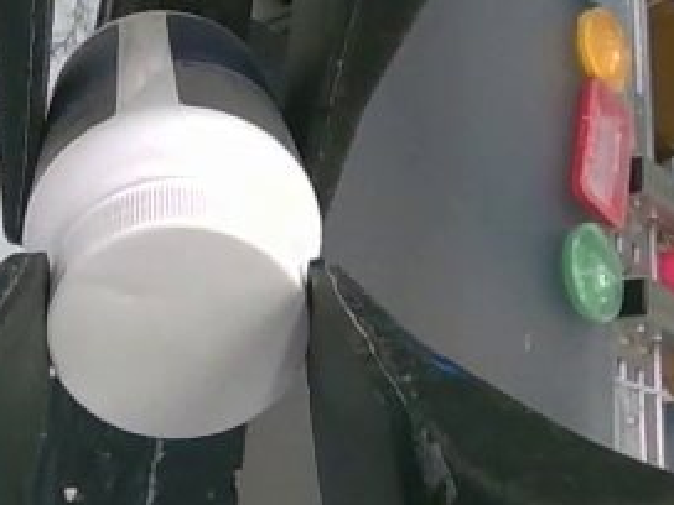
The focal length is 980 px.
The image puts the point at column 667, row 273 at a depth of 89 cm.
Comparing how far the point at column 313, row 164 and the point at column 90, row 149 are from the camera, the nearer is the point at column 90, row 149.
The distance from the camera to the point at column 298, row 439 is 53 cm.
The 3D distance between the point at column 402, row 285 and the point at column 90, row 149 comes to 48 cm.
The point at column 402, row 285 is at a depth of 62 cm.
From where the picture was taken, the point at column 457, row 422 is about 9 cm away.
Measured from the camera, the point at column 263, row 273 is 14 cm away.
